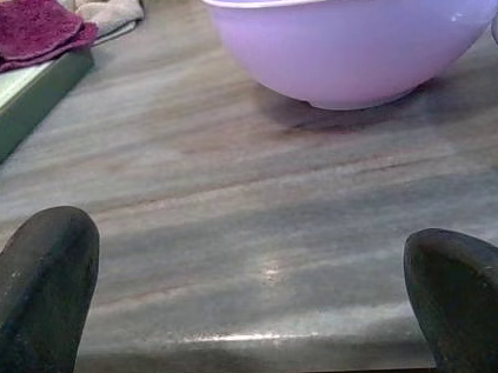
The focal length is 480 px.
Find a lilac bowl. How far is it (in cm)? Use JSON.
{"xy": [362, 17], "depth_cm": 17.2}
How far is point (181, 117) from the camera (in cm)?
28.2
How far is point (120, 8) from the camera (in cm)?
48.5
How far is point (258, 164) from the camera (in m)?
0.219
